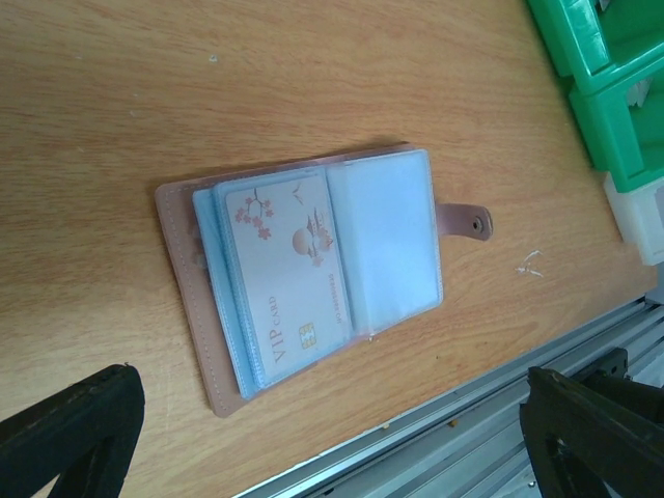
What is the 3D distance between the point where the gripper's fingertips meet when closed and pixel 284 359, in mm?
98

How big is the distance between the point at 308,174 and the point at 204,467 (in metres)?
0.14

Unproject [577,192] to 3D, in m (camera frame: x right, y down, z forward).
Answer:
(0.248, -0.053, 0.402)

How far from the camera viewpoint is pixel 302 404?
0.693 feet

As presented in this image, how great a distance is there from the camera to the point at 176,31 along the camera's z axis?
0.544 feet

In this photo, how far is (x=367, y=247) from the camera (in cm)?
21.7

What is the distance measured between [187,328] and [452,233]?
0.17 m

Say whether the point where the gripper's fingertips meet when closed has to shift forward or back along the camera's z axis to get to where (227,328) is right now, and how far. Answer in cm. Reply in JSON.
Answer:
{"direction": "forward", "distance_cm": 7.7}

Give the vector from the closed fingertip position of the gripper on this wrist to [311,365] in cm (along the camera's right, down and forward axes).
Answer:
(-1.0, 2.9, 11.9)

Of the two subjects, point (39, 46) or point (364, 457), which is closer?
point (39, 46)

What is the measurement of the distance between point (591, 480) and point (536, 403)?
0.02 m

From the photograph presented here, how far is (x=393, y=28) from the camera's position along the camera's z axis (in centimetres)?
24.0

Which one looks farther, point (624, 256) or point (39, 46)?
point (624, 256)

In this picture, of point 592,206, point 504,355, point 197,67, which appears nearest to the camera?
point 197,67

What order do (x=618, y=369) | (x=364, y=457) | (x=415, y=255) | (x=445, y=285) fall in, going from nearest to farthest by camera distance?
1. (x=415, y=255)
2. (x=364, y=457)
3. (x=445, y=285)
4. (x=618, y=369)

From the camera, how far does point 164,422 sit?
169mm

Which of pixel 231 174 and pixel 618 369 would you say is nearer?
pixel 231 174

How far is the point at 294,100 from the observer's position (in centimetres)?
20.1

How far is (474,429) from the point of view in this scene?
31.1 cm

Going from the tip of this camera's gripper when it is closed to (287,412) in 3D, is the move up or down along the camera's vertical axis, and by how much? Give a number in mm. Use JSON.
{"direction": "down", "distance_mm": 51}

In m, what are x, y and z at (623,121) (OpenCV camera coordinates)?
(0.258, -0.109, 0.352)

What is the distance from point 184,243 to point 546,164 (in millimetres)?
328

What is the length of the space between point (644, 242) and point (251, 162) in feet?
1.49

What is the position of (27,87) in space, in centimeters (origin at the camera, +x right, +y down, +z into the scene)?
(-10.3, -5.4, 13.7)

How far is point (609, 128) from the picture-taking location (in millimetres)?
353

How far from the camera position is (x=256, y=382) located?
7.17 inches

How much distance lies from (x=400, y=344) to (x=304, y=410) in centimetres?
7.6
